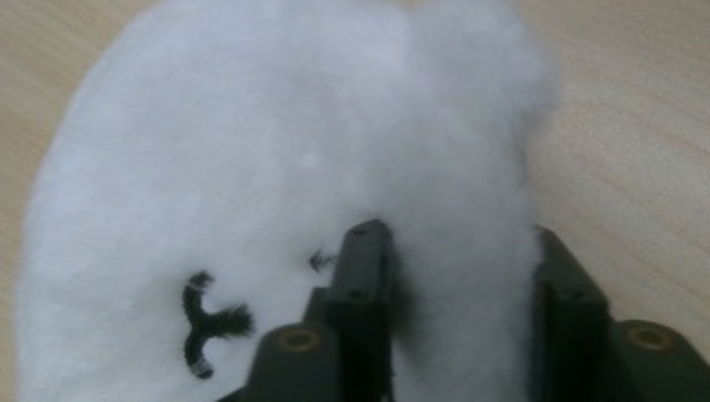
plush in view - Yep
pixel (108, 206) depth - 4.1 inches
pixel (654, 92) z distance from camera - 4.5 inches
